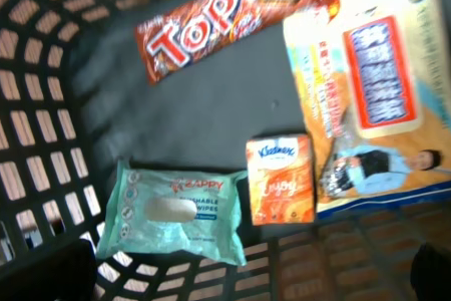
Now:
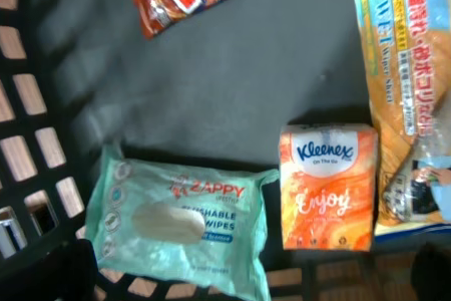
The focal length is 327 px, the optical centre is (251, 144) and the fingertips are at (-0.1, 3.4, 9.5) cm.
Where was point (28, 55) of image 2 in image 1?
[65, 98]
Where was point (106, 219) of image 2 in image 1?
[123, 211]
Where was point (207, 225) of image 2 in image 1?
[198, 209]
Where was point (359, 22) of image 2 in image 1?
[292, 69]
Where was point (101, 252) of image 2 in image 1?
[119, 235]
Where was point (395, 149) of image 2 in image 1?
[322, 149]
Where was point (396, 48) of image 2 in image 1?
[315, 84]
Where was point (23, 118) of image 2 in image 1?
[63, 140]
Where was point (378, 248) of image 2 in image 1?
[320, 222]
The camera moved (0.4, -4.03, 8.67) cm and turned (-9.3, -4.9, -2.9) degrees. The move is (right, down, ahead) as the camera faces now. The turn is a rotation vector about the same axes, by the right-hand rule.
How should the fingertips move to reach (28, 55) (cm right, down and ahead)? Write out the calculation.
Same point in image 1: (65, 98)
Lens distortion: small
Corrected for the turn = (65, 98) rotated by (9.3, 4.9, 2.9) degrees = (98, 37)
Shift in x = 98 − 28 = 70 px
Pixels from centre = 98 − 251 = -153 px
Depth = (focal length × move right − pixels from centre × move ahead) / shift = (327 × 0.4 − (-153) × 8.67) / 70 = (130.8 − (-1326.51)) / 70 = 1457.31 / 70 = 20.8 cm
Right of the camera ≈ -14.4 cm
Down from the camera ≈ -5.7 cm
Offset = (right, down, depth) − fingertips = (-14.4, -5.7, 20.8) − (-0.1, 3.4, 9.5) = (-14.3, -9.1, 11.3) cm
Would closing now pinch that exact spot? no
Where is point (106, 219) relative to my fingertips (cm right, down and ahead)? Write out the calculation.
Same point in image 1: (123, 211)
Lens distortion: small
Corrected for the turn = (123, 211) rotated by (9.3, 4.9, 2.9) degrees = (155, 150)
Shift in y = 150 − 219 = -69 px
Pixels from centre = 150 − 144 = 6 px
Depth = (focal length × move down − pixels from centre × move ahead) / shift = (327 × (-4.03) − 6 × 8.67) / (-69) = (-1317.81 − 52.02) / (-69) = -1369.83 / (-69) = 19.9 cm
Right of the camera = (x − centre x) × depth / focal length = (106 − 251) × 19.9 / 327 = -8.8 cm
Down from the camera = (y − centre y) × depth / focal length = (219 − 144) × 19.9 / 327 = 4.6 cm
Offset = (right, down, depth) − fingertips = (-8.8, 4.6, 19.9) − (-0.1, 3.4, 9.5) = (-8.7, 1.2, 10.4) cm
Would closing now pinch that exact spot? no
